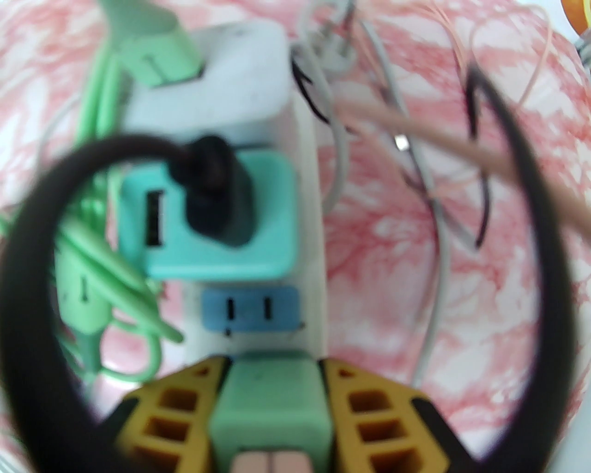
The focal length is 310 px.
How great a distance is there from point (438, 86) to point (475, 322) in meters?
0.164

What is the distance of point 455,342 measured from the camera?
6.24 inches

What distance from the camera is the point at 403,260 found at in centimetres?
16.7

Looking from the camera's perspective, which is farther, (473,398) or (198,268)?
(473,398)

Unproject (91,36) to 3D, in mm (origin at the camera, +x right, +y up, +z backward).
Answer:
(-171, 173, -199)

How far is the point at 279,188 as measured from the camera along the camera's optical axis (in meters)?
0.063

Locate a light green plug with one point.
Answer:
(156, 59)

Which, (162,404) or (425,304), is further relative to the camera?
(425,304)

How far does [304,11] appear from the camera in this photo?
0.628ft

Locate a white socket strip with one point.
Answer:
[310,230]

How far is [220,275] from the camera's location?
60 mm

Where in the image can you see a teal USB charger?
[162,230]

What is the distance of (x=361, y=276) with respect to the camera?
16.6 cm

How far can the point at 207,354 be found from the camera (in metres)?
0.087

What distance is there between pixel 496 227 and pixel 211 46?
0.198 metres

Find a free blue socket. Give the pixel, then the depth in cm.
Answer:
[250, 310], 8.4 cm

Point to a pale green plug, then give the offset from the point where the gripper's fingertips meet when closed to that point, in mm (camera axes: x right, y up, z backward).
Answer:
[273, 402], offset (-3, 13, 36)

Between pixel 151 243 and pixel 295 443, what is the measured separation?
0.051m

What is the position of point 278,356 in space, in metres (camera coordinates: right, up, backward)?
(0.000, -0.037, -0.080)

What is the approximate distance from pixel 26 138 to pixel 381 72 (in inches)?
11.50

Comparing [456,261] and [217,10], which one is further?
[217,10]

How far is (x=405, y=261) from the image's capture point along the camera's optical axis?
16.7 cm
